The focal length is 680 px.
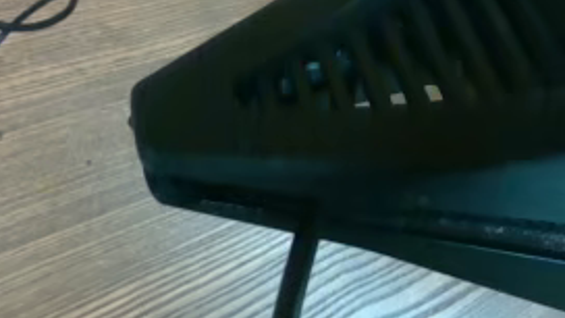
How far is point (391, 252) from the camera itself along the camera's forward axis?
99 mm

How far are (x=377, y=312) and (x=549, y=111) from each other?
1.480 feet

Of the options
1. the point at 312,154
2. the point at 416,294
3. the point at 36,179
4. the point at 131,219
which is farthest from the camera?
the point at 416,294

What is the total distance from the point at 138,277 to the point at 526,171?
0.365 meters

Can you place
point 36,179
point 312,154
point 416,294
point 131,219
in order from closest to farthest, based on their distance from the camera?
point 312,154 < point 36,179 < point 131,219 < point 416,294

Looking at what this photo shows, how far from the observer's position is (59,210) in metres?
0.400

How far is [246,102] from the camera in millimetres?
96

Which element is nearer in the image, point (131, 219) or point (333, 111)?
point (333, 111)

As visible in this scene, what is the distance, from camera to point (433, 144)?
8.2cm

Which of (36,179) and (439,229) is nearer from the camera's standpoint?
(439,229)

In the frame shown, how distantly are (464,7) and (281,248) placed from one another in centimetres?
38.7

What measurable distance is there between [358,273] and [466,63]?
0.427m

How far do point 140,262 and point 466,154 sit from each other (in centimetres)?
36.3

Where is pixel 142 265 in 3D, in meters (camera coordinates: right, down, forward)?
(-0.089, 0.067, 0.419)

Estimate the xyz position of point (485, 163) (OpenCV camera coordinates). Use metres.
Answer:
(0.024, 0.001, 0.079)

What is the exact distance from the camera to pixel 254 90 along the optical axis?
0.317 feet

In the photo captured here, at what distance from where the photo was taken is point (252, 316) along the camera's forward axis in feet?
1.486

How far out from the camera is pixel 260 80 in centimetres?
9.6

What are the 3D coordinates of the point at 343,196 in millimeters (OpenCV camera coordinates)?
(8, 5, 90)

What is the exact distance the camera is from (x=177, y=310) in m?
0.426

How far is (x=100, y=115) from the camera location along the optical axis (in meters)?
0.426

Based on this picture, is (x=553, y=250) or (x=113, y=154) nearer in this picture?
(x=553, y=250)

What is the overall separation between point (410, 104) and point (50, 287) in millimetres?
348
